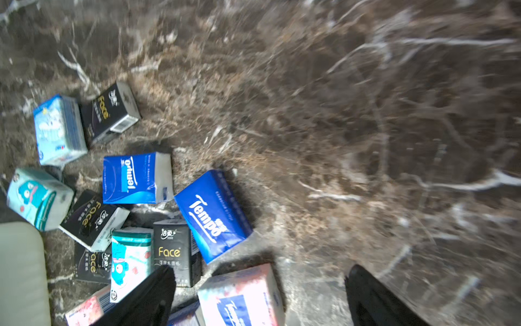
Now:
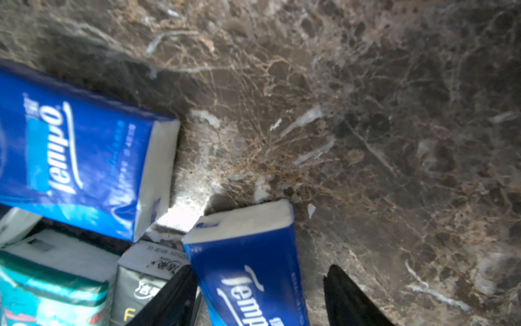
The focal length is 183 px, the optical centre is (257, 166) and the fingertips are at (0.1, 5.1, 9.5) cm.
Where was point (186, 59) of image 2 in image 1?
[169, 131]
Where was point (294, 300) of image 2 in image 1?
[221, 205]
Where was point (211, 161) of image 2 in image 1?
[186, 167]
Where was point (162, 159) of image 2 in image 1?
[163, 168]
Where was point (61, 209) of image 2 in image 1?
[131, 197]
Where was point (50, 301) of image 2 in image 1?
[129, 247]
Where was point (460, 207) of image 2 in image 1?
[307, 138]
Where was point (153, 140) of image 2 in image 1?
[156, 159]
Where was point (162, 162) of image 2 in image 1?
[164, 169]
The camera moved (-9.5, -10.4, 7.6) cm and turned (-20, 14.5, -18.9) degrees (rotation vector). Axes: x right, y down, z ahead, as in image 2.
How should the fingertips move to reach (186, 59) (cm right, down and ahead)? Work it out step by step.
In image 1: (169, 131)
Lens distortion: small
With the camera's turn undone = (169, 131) rotated by (20, -14.5, 18.9) degrees = (114, -7)
Shift in x = 114 - 186 = -72 px
Pixels from centre = 114 - 257 = -143 px
Depth = (focal length * move right - pixels from centre * move ahead) / shift = (183 * (-9.5) - (-143) * 7.6) / (-72) = (-1738.5 - (-1086.8)) / (-72) = -651.7 / (-72) = 9.1 cm
Right of the camera: about -3.5 cm
Down from the camera: about -5.0 cm
From the fingertips = (right, down, depth) - fingertips = (-3.5, -5.0, 9.1) - (0.1, 5.1, 9.5) = (-3.6, -10.1, -0.4) cm
Would the fingertips close on that exact spot? no
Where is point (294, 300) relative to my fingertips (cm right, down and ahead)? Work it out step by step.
In image 1: (221, 205)
Lens distortion: small
With the camera's turn undone = (221, 205) rotated by (20, -14.5, 18.9) degrees = (169, 118)
Shift in y = 118 - 300 = -182 px
Pixels from centre = 118 - 166 = -48 px
Depth = (focal length * move down - pixels from centre * move ahead) / shift = (183 * (-10.4) - (-48) * 7.6) / (-182) = (-1903.2 - (-364.8)) / (-182) = -1538.4 / (-182) = 8.5 cm
Right of the camera: about 1.7 cm
Down from the camera: about 5.8 cm
From the fingertips = (right, down, depth) - fingertips = (1.7, 5.8, 8.5) - (0.1, 5.1, 9.5) = (1.6, 0.7, -1.0) cm
Would the fingertips close on that exact spot? yes
